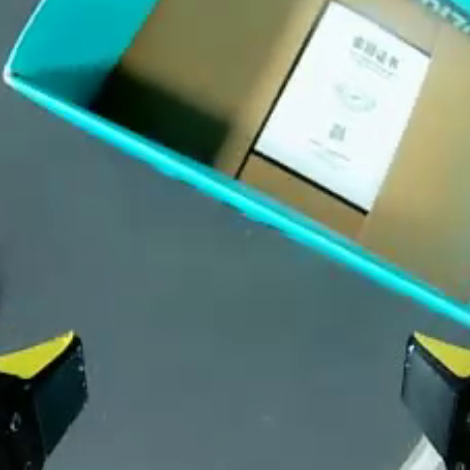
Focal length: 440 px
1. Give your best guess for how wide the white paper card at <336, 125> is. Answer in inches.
roughly 4 in
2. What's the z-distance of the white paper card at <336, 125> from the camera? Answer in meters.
roughly 0.37 m
